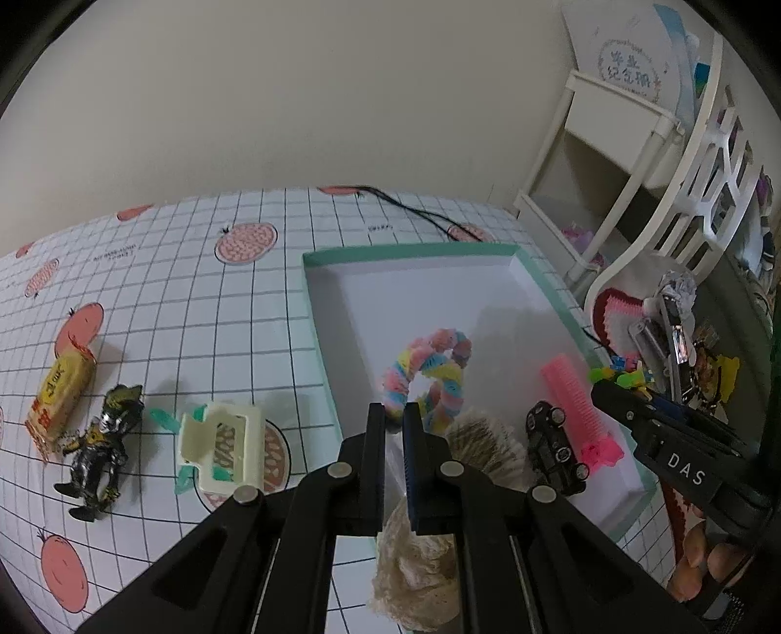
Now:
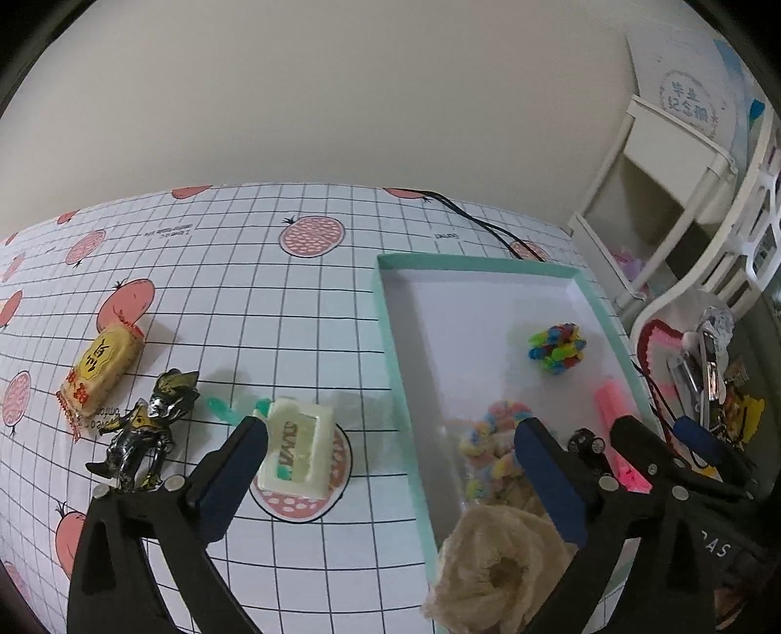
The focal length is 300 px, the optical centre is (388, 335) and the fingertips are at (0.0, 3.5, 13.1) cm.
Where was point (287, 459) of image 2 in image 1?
[228, 462]
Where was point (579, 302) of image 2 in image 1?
[523, 279]
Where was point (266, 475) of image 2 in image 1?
[203, 478]
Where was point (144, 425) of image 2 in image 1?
[98, 441]
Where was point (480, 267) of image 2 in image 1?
[413, 253]
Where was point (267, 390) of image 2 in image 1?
[207, 397]
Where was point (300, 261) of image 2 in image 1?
[234, 268]
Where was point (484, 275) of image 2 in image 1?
[417, 261]
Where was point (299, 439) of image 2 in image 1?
[237, 441]
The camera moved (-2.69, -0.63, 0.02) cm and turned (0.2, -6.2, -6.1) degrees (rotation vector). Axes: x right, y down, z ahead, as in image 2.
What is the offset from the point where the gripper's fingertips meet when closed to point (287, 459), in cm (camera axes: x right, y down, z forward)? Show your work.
In image 1: (228, 462)
Lens distortion: too large to triangulate
Depth ≈ 13.3 cm
Right of the camera ≈ -5.0 cm
Down from the camera ≈ 6.1 cm
From the fingertips = (right, down, depth) - fingertips = (-5.0, 6.1, 13.3) - (0.0, 3.5, 13.1) = (-5.0, 2.6, 0.2) cm
Between the fingers? no
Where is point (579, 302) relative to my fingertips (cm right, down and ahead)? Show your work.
In image 1: (523, 279)
Lens distortion: too large to triangulate
Depth ≈ 27.7 cm
Right of the camera ≈ 20.8 cm
Down from the camera ≈ -3.6 cm
From the fingertips = (right, down, depth) - fingertips = (20.8, -3.6, 27.7) - (0.0, 3.5, 13.1) = (20.8, -7.1, 14.6) cm
Between the fingers? no
